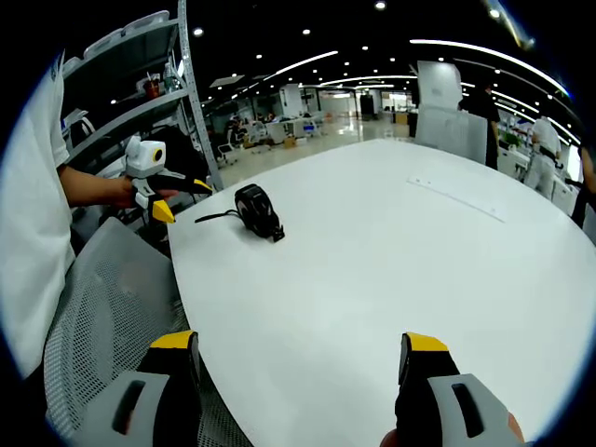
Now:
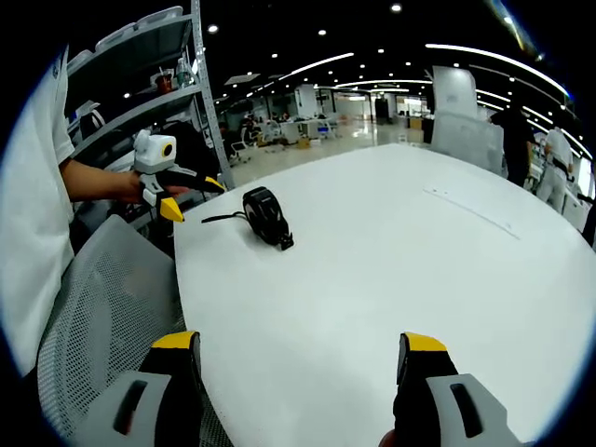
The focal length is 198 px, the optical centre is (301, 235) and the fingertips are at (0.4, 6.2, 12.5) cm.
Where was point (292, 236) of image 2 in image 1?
[283, 228]
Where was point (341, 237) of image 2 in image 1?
[329, 228]
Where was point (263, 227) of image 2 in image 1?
[255, 222]
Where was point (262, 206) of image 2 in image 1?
[253, 201]
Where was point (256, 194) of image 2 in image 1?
[247, 190]
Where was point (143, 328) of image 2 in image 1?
[145, 326]
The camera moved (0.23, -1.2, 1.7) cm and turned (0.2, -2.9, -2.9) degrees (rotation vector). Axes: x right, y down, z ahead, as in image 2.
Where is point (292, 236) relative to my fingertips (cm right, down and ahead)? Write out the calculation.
Same point in image 1: (283, 228)
Lens distortion: small
With the camera's turn undone = (283, 228) rotated by (-0.2, 2.9, 2.9) degrees = (293, 228)
Disparity in y = 228 − 236 = -8 px, too small to triangulate
Depth ≈ 33.5 cm
Right of the camera = (x − centre x) × depth ÷ focal length = (292 − 301) × 33.5 ÷ 198 = -1.5 cm
Down from the camera = (y − centre y) × depth ÷ focal length = (236 − 235) × 33.5 ÷ 198 = 0.2 cm
From the fingertips = (right, down, depth) − fingertips = (-1.5, 0.2, 33.5) − (0.4, 6.2, 12.5) = (-1.9, -6.0, 21.0) cm
Would the fingertips close on that exact spot? no
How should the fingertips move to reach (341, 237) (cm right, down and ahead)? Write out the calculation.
Same point in image 1: (329, 228)
Lens distortion: small
With the camera's turn undone = (329, 228) rotated by (-0.2, 2.9, 2.9) degrees = (340, 230)
Disparity in y = 230 − 237 = -7 px, too small to triangulate
Depth ≈ 30.6 cm
Right of the camera = (x − centre x) × depth ÷ focal length = (341 − 301) × 30.6 ÷ 198 = 6.2 cm
Down from the camera = (y − centre y) × depth ÷ focal length = (237 − 235) × 30.6 ÷ 198 = 0.3 cm
From the fingertips = (right, down, depth) − fingertips = (6.2, 0.3, 30.6) − (0.4, 6.2, 12.5) = (5.8, -5.9, 18.1) cm
Would the fingertips close on that exact spot? no
